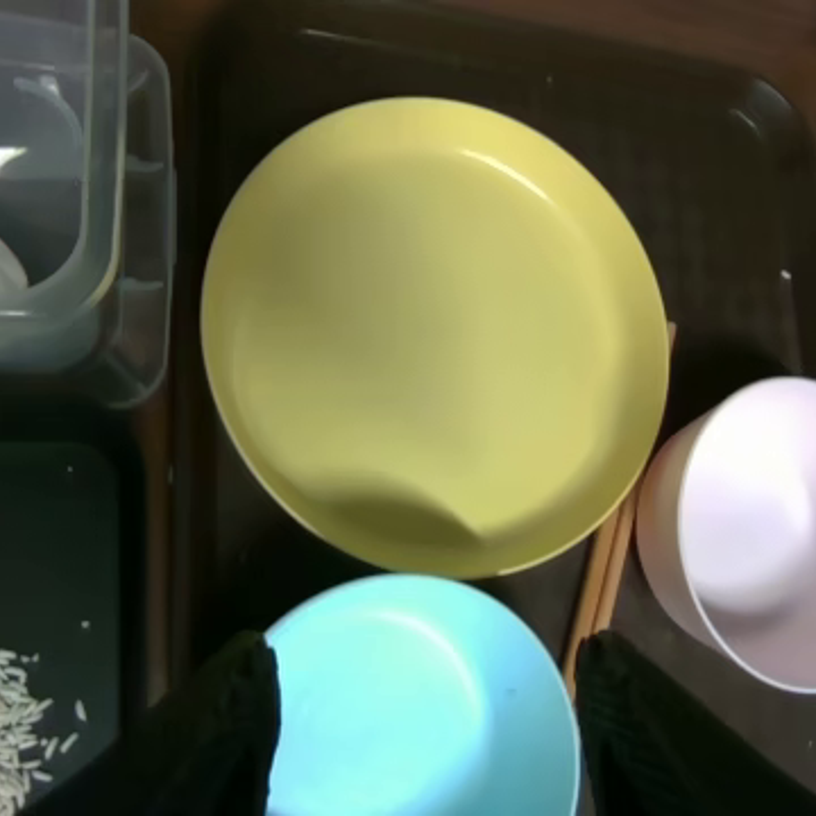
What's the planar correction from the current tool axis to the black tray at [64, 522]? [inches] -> 4.6 in to the left, then 2.6 in down
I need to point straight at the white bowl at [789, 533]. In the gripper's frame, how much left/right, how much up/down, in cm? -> 16.3 cm to the right, then 12.1 cm down
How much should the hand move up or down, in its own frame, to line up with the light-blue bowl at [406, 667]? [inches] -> 5.1 in down
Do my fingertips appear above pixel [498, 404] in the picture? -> Nope
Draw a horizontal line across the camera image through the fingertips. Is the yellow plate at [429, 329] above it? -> Yep
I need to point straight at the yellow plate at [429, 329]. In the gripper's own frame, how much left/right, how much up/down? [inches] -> 0.1 in to the right, then 1.1 in down
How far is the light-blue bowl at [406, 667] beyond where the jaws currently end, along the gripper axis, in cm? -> Roughly 12.8 cm
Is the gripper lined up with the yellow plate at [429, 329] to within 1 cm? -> Nope
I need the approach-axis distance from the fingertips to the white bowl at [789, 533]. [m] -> Roughly 0.198 m
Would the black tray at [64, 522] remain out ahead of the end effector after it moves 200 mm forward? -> Nope
